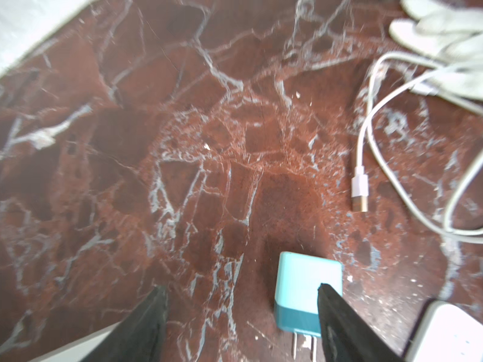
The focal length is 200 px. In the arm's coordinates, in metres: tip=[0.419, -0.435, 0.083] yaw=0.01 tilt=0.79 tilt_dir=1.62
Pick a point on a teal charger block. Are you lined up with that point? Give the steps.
Teal charger block: at (302, 270)
Going straight down, the gripper lands at: (246, 277)
Error right in the picture ≈ 0.038 m
Error up in the picture ≈ 0.007 m
Picture right, in the arm's axes = (cos(yaw), sin(yaw)) = (cos(0.01), sin(0.01)) = (1.000, 0.010)
Picture up, in the arm's axes = (-sin(yaw), cos(yaw)) = (-0.010, 1.000)
Move = error right * picture right + error up * picture up = 0.038 * (1.000, 0.010) + 0.007 * (-0.010, 1.000) = (0.038, 0.007) m
New position = tip + move = (0.419, -0.435) + (0.038, 0.007) = (0.457, -0.428) m
Length of the move = sqrt(0.038^2 + 0.007^2) = 0.039 m
Lined up (within 0.02 m)? 0.039 >= 0.02, so no
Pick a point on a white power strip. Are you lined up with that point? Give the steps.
White power strip: at (451, 338)
Going straight down, the gripper lands at: (246, 277)
Error right in the picture ≈ 0.142 m
Error up in the picture ≈ -0.036 m
Picture right, in the arm's axes = (cos(yaw), sin(yaw)) = (cos(0.01), sin(0.01)) = (1.000, 0.010)
Picture up, in the arm's axes = (-sin(yaw), cos(yaw)) = (-0.010, 1.000)
Move = error right * picture right + error up * picture up = 0.142 * (1.000, 0.010) + (-0.036) * (-0.010, 1.000) = (0.142, -0.035) m
New position = tip + move = (0.419, -0.435) + (0.142, -0.035) = (0.561, -0.470) m
Length of the move = sqrt(0.142^2 + (-0.035)^2) = 0.146 m
Lined up (within 0.02 m)? 0.146 >= 0.02, so no
